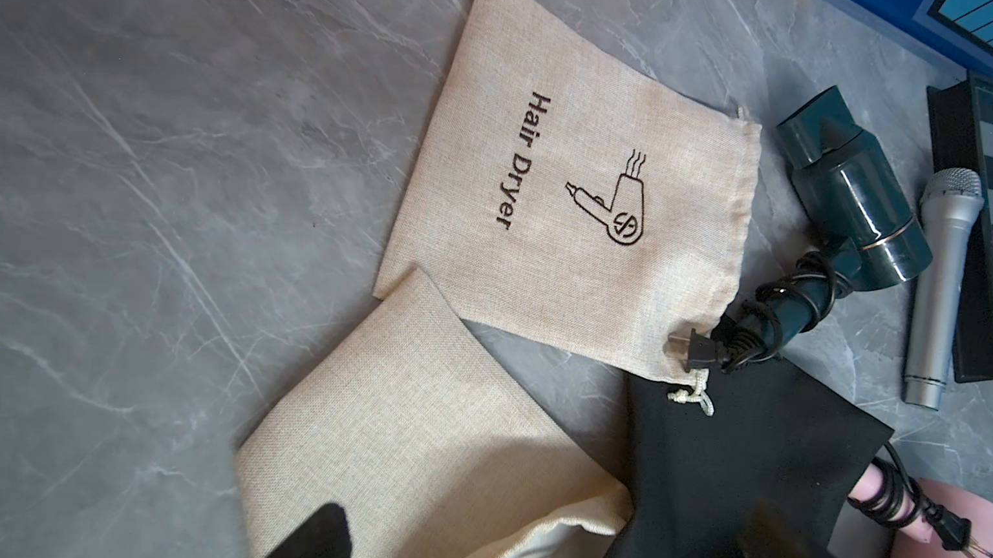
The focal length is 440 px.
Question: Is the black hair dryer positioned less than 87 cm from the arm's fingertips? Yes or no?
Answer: Yes.

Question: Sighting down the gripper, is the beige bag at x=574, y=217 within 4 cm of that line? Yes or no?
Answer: Yes.

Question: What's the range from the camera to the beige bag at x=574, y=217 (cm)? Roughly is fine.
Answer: 30 cm.

